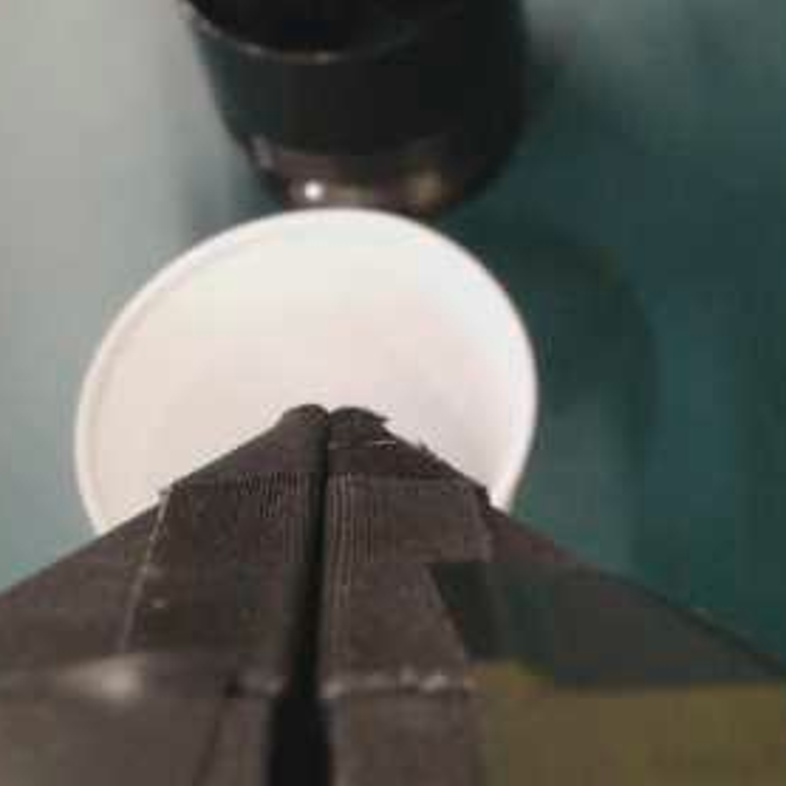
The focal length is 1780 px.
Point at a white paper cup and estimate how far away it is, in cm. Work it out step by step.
Pixel: (332, 309)
Endpoints: (87, 377), (530, 352)
Apparent size = √((530 - 87)² + (377 - 352)²) = 444 px
True size ≈ 7.8 cm
Depth = focal length · true size / apparent size = 1780 · 7.8 / 444 = 31.3 cm
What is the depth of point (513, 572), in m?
0.086
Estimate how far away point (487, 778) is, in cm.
6.7
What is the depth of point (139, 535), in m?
0.092
